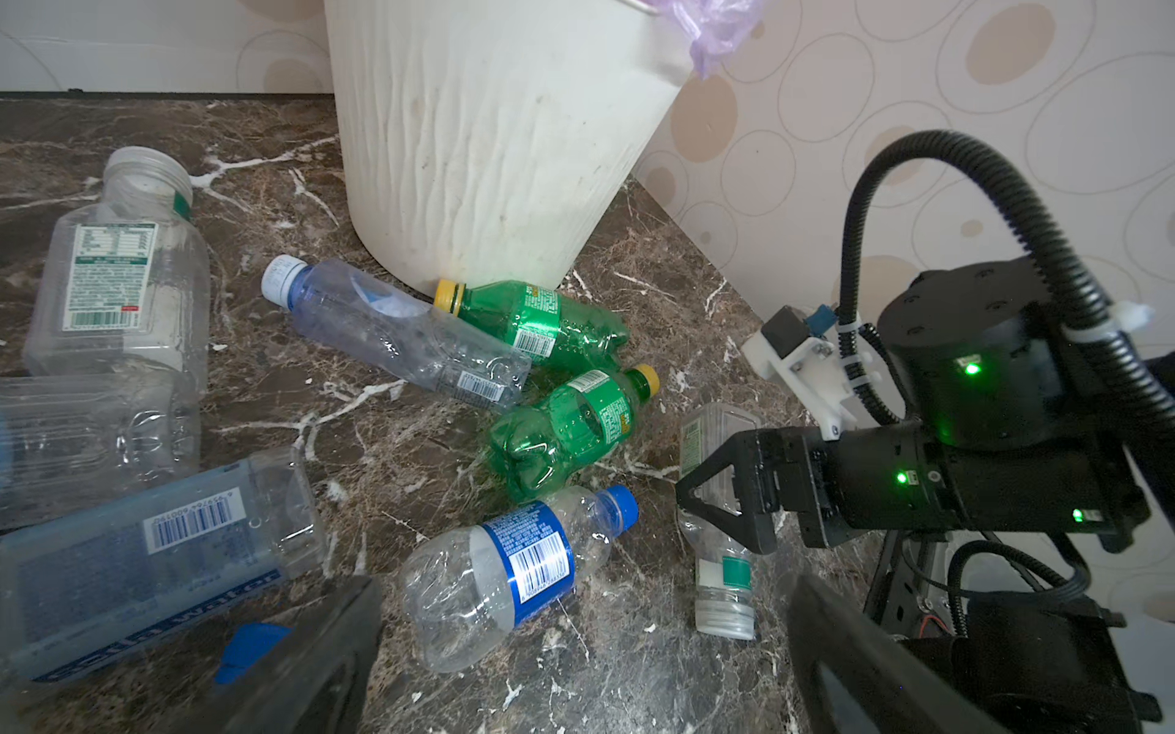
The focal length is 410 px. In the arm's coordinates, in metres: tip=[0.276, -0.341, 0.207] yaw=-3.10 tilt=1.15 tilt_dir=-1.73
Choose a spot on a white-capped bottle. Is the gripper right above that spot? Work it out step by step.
White-capped bottle: at (120, 314)
Where the gripper would land: (455, 654)
Gap right in the picture ≈ -0.190 m
Gap up in the picture ≈ 0.129 m
Picture right, in the arm's axes = (cos(yaw), sin(yaw)) = (cos(-3.10), sin(-3.10)) = (-0.999, -0.042)
Picture up, in the arm's axes = (-sin(yaw), cos(yaw)) = (0.042, -0.999)
Move = gap right × picture right + gap up × picture up = -0.190 × (-0.999, -0.042) + 0.129 × (0.042, -0.999) = (0.195, -0.121) m
New position = tip + move = (0.276, -0.341) + (0.195, -0.121) = (0.471, -0.462) m
Length of the move = √(0.195² + (-0.121)²) = 0.229 m
Lined up (within 0.02 m)? 0.229 ≥ 0.02, so no
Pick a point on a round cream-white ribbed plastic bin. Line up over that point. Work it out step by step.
Round cream-white ribbed plastic bin: at (503, 103)
Where the gripper would land: (455, 654)
Gap right in the picture ≈ -0.039 m, ignoring height (the point only appears right of the landing spot because of the viewpoint)
Gap up in the picture ≈ 0.228 m
Picture right, in the arm's axes = (cos(yaw), sin(yaw)) = (cos(-3.10), sin(-3.10)) = (-0.999, -0.042)
Picture up, in the arm's axes = (-sin(yaw), cos(yaw)) = (0.042, -0.999)
Move = gap right × picture right + gap up × picture up = -0.039 × (-0.999, -0.042) + 0.228 × (0.042, -0.999) = (0.049, -0.226) m
New position = tip + move = (0.276, -0.341) + (0.049, -0.226) = (0.325, -0.567) m
Length of the move = √(0.049² + (-0.226)²) = 0.231 m
Lined up before moving (within 0.02 m)? 0.231 ≥ 0.02, so no
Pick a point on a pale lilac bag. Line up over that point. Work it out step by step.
Pale lilac bag: at (716, 41)
Where the gripper would land: (455, 654)
Gap right in the picture ≈ 0.053 m
Gap up in the picture ≈ 0.231 m
Picture right, in the arm's axes = (cos(yaw), sin(yaw)) = (cos(-3.10), sin(-3.10)) = (-0.999, -0.042)
Picture up, in the arm's axes = (-sin(yaw), cos(yaw)) = (0.042, -0.999)
Move = gap right × picture right + gap up × picture up = 0.053 × (-0.999, -0.042) + 0.231 × (0.042, -0.999) = (-0.043, -0.233) m
New position = tip + move = (0.276, -0.341) + (-0.043, -0.233) = (0.233, -0.574) m
Length of the move = √((-0.043)² + (-0.233)²) = 0.237 m
Lined up before moving (within 0.02 m)? 0.237 ≥ 0.02, so no
